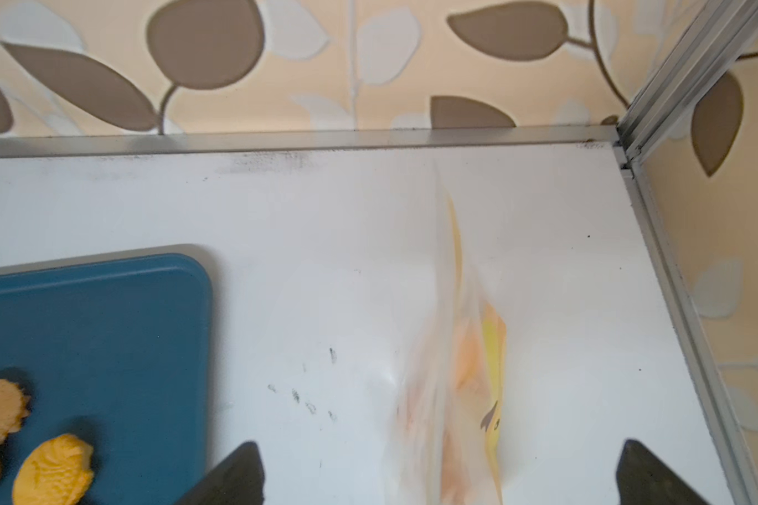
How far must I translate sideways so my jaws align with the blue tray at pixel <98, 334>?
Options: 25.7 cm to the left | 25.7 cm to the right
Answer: 25.7 cm to the left
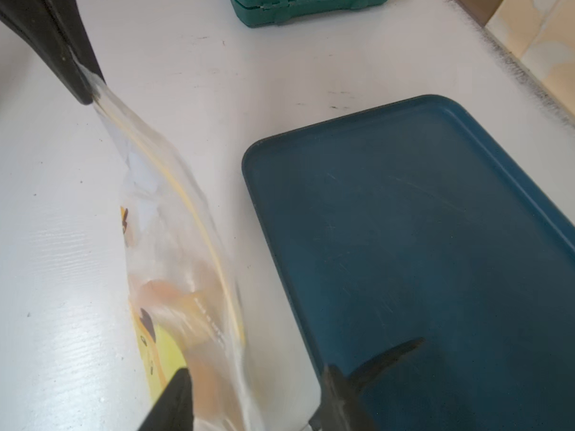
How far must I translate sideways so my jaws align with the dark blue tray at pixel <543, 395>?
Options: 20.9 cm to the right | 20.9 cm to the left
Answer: 20.9 cm to the right
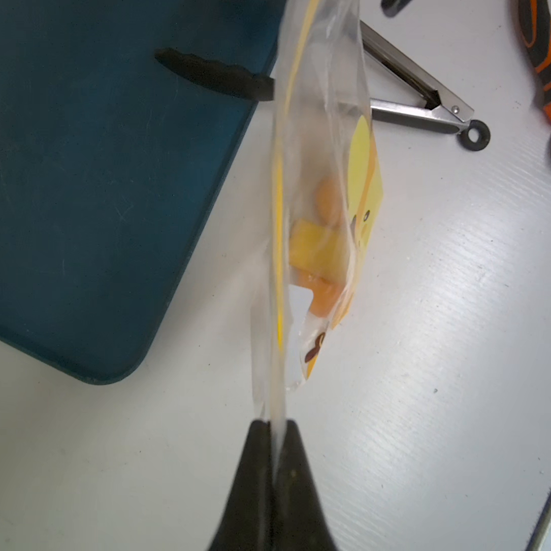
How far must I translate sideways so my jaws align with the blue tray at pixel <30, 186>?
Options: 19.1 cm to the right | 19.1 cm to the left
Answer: 19.1 cm to the left
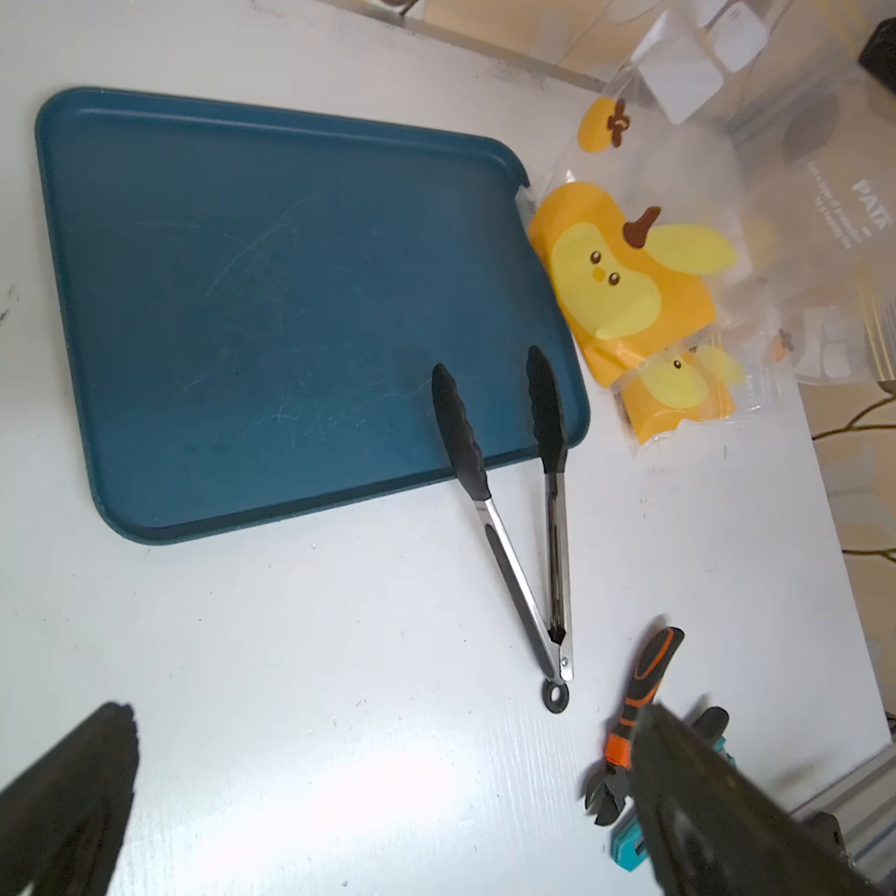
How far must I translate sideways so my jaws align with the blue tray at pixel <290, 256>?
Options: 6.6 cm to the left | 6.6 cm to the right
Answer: 6.6 cm to the left
